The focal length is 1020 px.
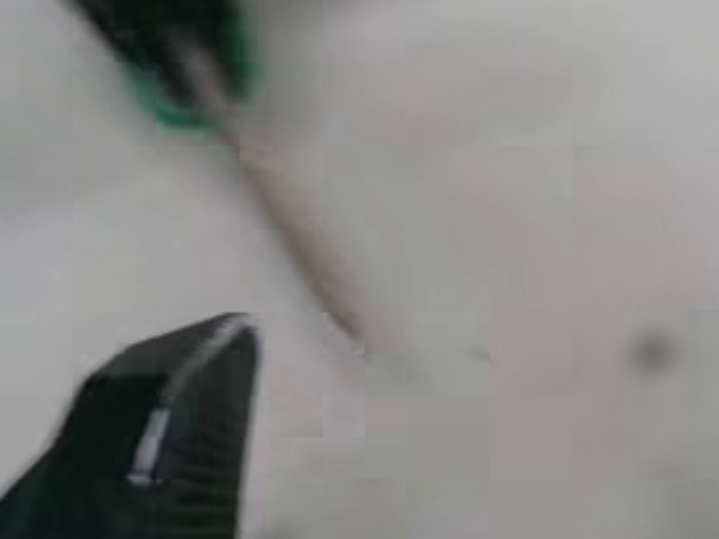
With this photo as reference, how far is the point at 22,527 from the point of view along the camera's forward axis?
67 mm

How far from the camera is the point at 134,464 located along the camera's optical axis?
0.225 ft

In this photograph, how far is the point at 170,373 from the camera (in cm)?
7.7

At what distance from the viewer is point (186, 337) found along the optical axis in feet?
0.29

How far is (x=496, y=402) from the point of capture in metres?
0.14

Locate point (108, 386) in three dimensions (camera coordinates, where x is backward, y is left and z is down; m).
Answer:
(-0.076, 0.018, 0.009)

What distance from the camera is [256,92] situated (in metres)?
0.17

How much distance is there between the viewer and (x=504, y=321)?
15.0 cm

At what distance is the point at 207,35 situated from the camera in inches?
6.22

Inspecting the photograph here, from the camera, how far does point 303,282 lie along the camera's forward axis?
15.5 cm
